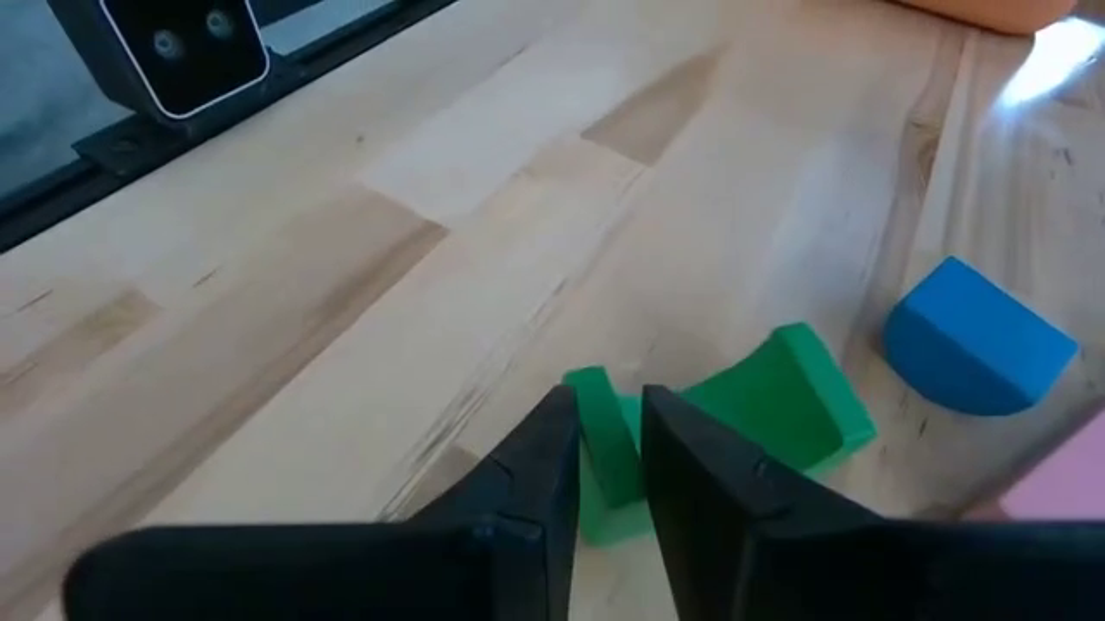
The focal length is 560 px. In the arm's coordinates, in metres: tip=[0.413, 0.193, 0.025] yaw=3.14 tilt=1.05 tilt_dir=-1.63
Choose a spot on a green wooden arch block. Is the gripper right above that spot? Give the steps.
Green wooden arch block: at (777, 397)
Where the gripper would land: (616, 406)
Gap right in the image ≈ 0.036 m
Gap up in the image ≈ 0.006 m
Image right, in the arm's axes = (cos(yaw), sin(yaw)) = (cos(3.14), sin(3.14)) = (-1.000, 0.002)
Image up, in the arm's axes = (-sin(yaw), cos(yaw)) = (-0.002, -1.000)
Move = gap right * image right + gap up * image up = 0.036 * (-1.000, 0.002) + 0.006 * (-0.002, -1.000) = (-0.036, -0.006) m
Goal = tip + move = (0.413, 0.193) + (-0.036, -0.006) = (0.377, 0.187) m
Length of the move = sqrt((-0.036)^2 + (-0.006)^2) = 0.036 m
Lined up (within 0.02 m)? 0.036 >= 0.02, so no
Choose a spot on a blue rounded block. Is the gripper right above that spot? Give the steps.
Blue rounded block: at (979, 337)
Where the gripper would land: (616, 406)
Gap right in the image ≈ 0.099 m
Gap up in the image ≈ 0.031 m
Image right, in the arm's axes = (cos(yaw), sin(yaw)) = (cos(3.14), sin(3.14)) = (-1.000, 0.002)
Image up, in the arm's axes = (-sin(yaw), cos(yaw)) = (-0.002, -1.000)
Move = gap right * image right + gap up * image up = 0.099 * (-1.000, 0.002) + 0.031 * (-0.002, -1.000) = (-0.099, -0.031) m
Goal = tip + move = (0.413, 0.193) + (-0.099, -0.031) = (0.314, 0.162) m
Length of the move = sqrt((-0.099)^2 + (-0.031)^2) = 0.104 m
Lined up (within 0.02 m)? 0.104 >= 0.02, so no
